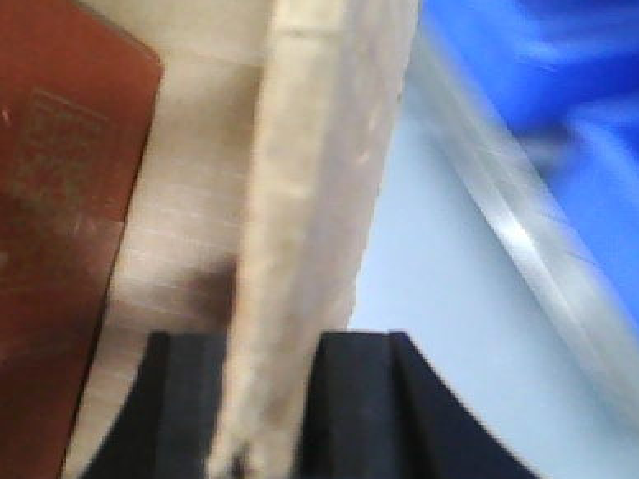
[request] which is nearer, the point at <603, 199> or the point at <56, 86>
[reply] the point at <56, 86>
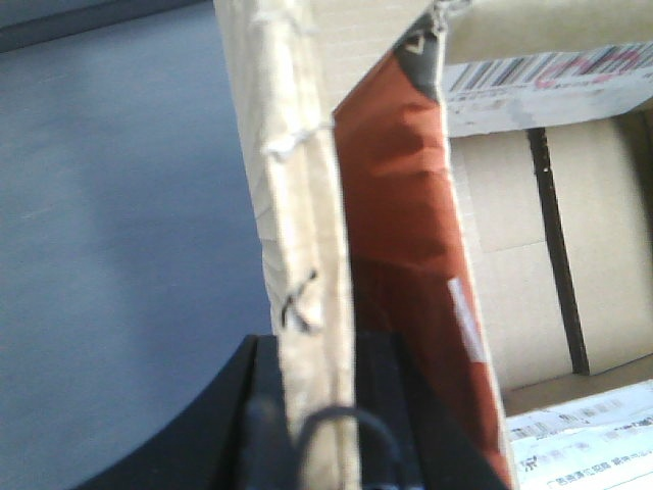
[request] which is nearer, the point at <365, 268> or the red-brown packet seen at <398, 203>
[reply] the red-brown packet seen at <398, 203>
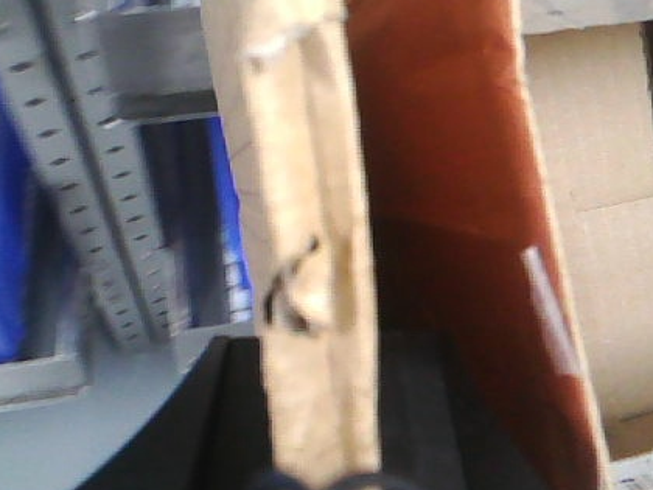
[request] which is nearer, the point at <241, 428> or the point at <628, 182>
[reply] the point at <241, 428>
